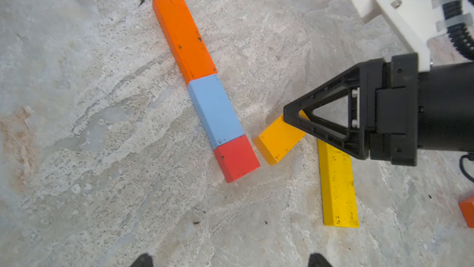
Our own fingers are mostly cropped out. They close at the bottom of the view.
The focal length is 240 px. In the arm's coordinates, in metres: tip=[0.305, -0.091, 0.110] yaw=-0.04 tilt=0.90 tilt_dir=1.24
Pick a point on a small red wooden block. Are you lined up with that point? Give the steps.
Small red wooden block: at (235, 156)
Spot straight below the gripper: (189, 247)
Gap right in the picture ~ 0.032 m
Gap up in the picture ~ 0.065 m
Picture right, in the arm's axes = (cos(yaw), sin(yaw)) = (cos(-0.04), sin(-0.04)) = (0.999, -0.040)
Picture up, in the arm's axes = (-sin(yaw), cos(yaw)) = (0.040, 0.999)
Move = gap right * picture right + gap up * picture up = 0.032 * (0.999, -0.040) + 0.065 * (0.040, 0.999) = (0.035, 0.064) m
New position = tip + move = (0.305, -0.091) + (0.035, 0.064) = (0.340, -0.027) m
Distance to move = sqrt(0.035**2 + 0.064**2) = 0.073 m
Lined up (within 0.02 m)? 0.073 >= 0.02, so no
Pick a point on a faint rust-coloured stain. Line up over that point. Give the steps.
Faint rust-coloured stain: at (20, 150)
Spot straight below the gripper: (189, 247)
Gap right in the picture ~ -0.122 m
Gap up in the picture ~ 0.060 m
Picture right, in the arm's axes = (cos(yaw), sin(yaw)) = (cos(-0.04), sin(-0.04)) = (0.999, -0.040)
Picture up, in the arm's axes = (-sin(yaw), cos(yaw)) = (0.040, 0.999)
Move = gap right * picture right + gap up * picture up = -0.122 * (0.999, -0.040) + 0.060 * (0.040, 0.999) = (-0.119, 0.065) m
New position = tip + move = (0.305, -0.091) + (-0.119, 0.065) = (0.186, -0.026) m
Distance to move = sqrt((-0.119)**2 + 0.065**2) = 0.136 m
Already lined up (within 0.02 m)? 0.136 >= 0.02, so no
